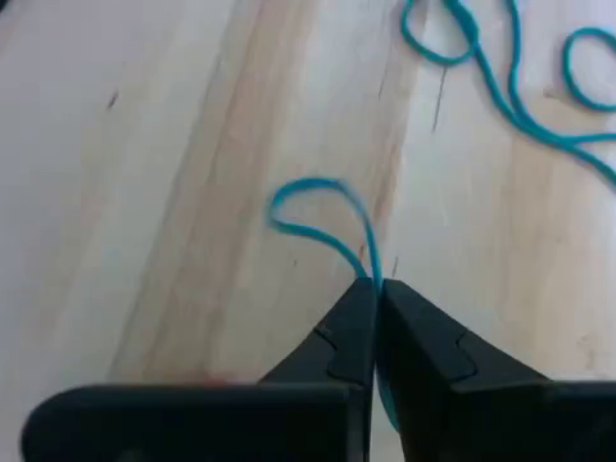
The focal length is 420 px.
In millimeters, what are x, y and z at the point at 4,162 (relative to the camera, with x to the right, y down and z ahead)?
(-87, -20, 128)

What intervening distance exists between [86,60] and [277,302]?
0.099m

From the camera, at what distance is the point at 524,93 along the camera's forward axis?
16.4 centimetres

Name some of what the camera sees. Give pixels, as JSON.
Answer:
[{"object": "teal rubber band", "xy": [316, 204]}]

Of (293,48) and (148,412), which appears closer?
(148,412)

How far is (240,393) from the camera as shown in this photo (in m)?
0.036

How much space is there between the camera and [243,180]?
137 mm

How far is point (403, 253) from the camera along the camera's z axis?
139 millimetres

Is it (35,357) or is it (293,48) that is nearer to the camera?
(35,357)

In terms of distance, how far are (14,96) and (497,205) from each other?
16.2 cm

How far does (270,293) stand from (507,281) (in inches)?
3.25

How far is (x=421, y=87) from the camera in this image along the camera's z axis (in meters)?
0.157

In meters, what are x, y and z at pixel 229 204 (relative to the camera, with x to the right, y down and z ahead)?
(-0.024, -0.008, 0.135)

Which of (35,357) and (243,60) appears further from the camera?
(243,60)

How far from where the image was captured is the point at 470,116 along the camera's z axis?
15.7 centimetres

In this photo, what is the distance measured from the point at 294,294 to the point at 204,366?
3.2 cm

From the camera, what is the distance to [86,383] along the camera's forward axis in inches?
4.58

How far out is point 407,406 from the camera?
0.263 ft
